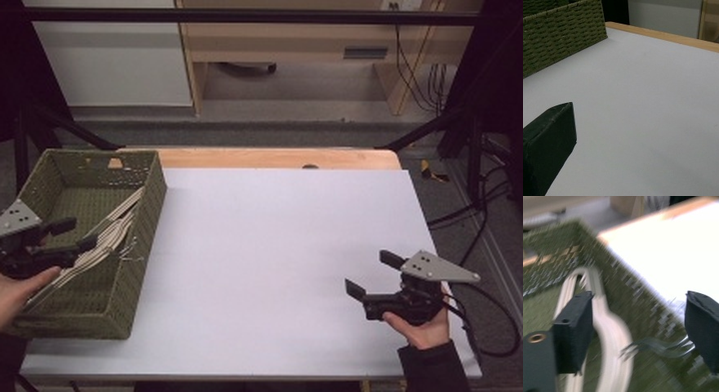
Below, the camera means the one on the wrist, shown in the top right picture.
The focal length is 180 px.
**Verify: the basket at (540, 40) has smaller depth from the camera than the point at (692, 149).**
no

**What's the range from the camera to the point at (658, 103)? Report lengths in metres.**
I'd say 0.308 metres.

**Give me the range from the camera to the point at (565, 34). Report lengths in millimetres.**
I'd say 472 millimetres.

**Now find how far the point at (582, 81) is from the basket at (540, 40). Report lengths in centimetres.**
14.8 centimetres

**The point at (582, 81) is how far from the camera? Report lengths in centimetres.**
39.7 centimetres.

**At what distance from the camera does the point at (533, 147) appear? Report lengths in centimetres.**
Depth: 6.5 centimetres.

